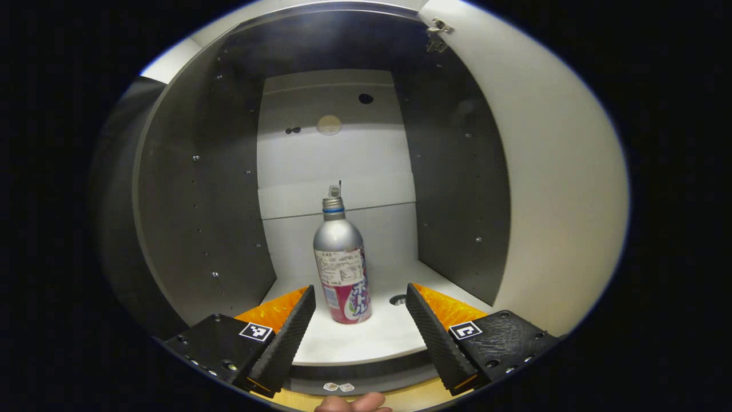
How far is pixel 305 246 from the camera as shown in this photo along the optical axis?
355mm

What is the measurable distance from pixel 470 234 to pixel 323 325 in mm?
247

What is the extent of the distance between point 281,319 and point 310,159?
1.101ft

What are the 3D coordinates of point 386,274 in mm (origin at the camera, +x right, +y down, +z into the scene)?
(48, 156, 353)

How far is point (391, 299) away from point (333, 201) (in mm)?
197

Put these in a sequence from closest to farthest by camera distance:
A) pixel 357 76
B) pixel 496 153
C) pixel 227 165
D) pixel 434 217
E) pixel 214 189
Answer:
1. pixel 496 153
2. pixel 214 189
3. pixel 227 165
4. pixel 434 217
5. pixel 357 76

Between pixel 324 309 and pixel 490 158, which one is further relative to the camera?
pixel 324 309

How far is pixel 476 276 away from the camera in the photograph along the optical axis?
0.677 ft

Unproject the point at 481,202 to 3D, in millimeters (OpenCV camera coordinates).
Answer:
(148, -7, 196)

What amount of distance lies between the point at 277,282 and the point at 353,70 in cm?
63.7

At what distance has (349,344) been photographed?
0.153 m

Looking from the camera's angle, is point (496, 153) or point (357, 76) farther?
point (357, 76)

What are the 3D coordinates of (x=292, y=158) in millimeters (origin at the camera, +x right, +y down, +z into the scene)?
(-148, -116, 348)

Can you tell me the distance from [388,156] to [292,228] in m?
0.267

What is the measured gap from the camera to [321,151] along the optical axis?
0.359 m

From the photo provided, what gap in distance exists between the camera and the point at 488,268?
184 millimetres

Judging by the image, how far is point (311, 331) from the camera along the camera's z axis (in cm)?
17.8

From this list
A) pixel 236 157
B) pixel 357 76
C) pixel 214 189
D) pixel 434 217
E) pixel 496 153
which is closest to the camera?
pixel 496 153

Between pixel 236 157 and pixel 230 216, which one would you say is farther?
pixel 236 157

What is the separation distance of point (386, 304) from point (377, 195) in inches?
9.36

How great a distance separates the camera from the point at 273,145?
0.341 m

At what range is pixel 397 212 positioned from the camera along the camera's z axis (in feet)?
1.265

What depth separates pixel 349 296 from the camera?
7.14 inches
